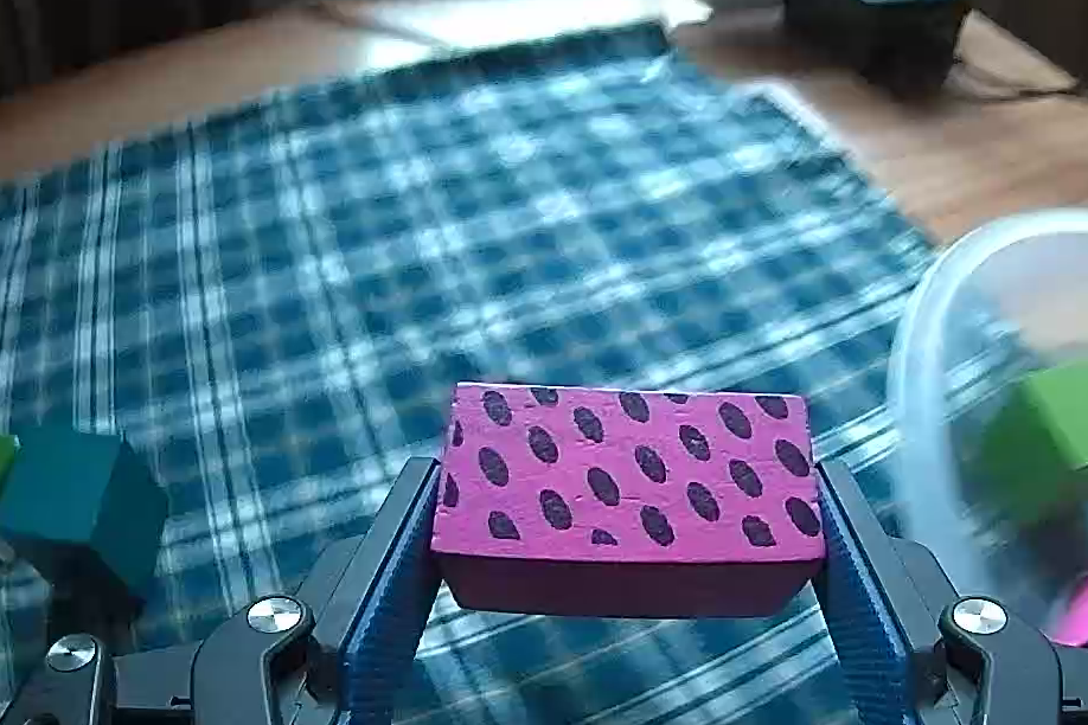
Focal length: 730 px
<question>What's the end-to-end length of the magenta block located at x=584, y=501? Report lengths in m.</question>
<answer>about 0.056 metres</answer>
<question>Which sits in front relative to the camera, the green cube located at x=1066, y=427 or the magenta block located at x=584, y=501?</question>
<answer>the magenta block</answer>
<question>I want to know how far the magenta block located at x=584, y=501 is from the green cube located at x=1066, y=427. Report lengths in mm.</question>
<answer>about 120 millimetres</answer>
